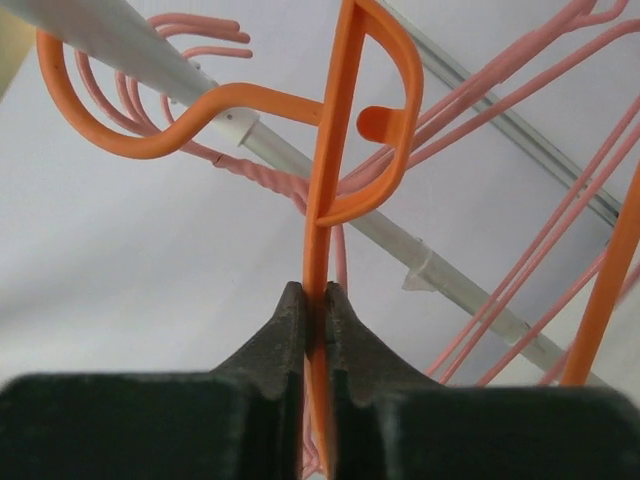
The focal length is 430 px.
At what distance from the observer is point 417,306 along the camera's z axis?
0.79 m

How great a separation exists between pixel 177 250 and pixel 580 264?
0.71 m

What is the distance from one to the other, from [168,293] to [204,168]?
237 mm

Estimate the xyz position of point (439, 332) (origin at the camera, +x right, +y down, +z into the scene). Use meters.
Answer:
(0.223, 0.172, 0.800)

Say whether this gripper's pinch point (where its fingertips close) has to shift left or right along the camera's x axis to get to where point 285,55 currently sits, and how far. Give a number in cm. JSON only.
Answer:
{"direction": "left", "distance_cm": 5.6}

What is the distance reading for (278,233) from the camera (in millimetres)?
761

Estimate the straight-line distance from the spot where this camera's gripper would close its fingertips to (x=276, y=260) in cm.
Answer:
62.7

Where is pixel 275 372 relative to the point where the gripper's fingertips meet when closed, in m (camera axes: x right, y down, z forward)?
(-0.007, 0.006, -0.074)

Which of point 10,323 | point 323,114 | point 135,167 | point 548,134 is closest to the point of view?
point 323,114

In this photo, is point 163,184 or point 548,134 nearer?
point 548,134

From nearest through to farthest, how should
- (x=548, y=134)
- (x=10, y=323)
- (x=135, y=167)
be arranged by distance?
1. (x=548, y=134)
2. (x=135, y=167)
3. (x=10, y=323)

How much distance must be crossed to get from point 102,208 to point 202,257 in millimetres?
192

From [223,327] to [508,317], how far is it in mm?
577

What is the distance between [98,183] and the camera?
2.438 feet

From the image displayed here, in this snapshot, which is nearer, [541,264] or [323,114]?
[323,114]

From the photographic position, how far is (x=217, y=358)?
80.9cm

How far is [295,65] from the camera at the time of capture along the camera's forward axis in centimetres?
70.6

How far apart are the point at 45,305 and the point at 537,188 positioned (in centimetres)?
90.8

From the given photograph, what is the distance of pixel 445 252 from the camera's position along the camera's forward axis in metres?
0.77

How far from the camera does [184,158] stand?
734 millimetres

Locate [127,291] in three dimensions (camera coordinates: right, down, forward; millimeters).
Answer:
(-349, 93, 782)

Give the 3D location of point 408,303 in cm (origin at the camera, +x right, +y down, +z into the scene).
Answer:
(16.3, 11.6, 79.1)

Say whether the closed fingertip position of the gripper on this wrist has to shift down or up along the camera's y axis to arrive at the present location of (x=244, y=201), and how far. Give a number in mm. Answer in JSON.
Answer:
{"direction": "up", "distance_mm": 84}

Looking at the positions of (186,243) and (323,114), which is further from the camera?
(186,243)

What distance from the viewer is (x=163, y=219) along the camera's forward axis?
2.479ft

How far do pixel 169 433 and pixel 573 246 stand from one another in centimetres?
86.2

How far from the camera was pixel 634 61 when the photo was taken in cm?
56.9
